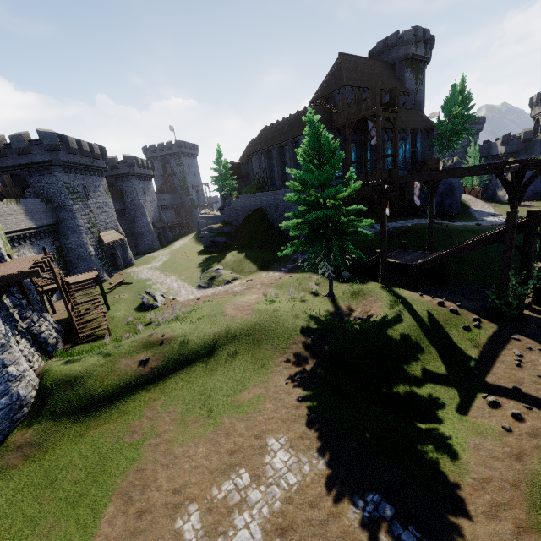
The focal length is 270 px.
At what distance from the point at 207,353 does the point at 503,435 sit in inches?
470

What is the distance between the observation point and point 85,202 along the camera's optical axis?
33.4 meters

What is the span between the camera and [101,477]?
8867 mm

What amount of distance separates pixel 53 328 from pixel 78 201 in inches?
797

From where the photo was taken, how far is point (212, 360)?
14.0 metres

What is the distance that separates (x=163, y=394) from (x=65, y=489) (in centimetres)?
427

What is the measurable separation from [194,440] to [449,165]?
5452 centimetres

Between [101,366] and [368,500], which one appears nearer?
[368,500]

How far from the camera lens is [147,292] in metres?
24.8

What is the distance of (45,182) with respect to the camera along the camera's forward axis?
2973cm

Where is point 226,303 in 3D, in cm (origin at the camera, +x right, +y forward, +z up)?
(-314, 1953, -241)

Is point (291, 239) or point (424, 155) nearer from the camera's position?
point (291, 239)

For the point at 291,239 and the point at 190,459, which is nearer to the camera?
the point at 190,459

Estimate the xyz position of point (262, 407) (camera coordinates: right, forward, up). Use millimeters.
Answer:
(-313, 10547, -5323)

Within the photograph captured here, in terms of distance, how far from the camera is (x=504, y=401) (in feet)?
28.1

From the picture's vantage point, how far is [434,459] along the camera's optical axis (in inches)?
294

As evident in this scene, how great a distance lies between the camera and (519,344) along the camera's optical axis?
1078 cm

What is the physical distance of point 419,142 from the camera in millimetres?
42719

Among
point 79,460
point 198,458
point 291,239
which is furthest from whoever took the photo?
point 291,239

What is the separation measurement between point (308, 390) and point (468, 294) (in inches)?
513

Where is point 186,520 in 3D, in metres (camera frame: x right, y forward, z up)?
(-2.18, 7.01, -6.47)

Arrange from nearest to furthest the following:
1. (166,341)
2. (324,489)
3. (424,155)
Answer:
(324,489)
(166,341)
(424,155)

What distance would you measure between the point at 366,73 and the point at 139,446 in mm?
50442
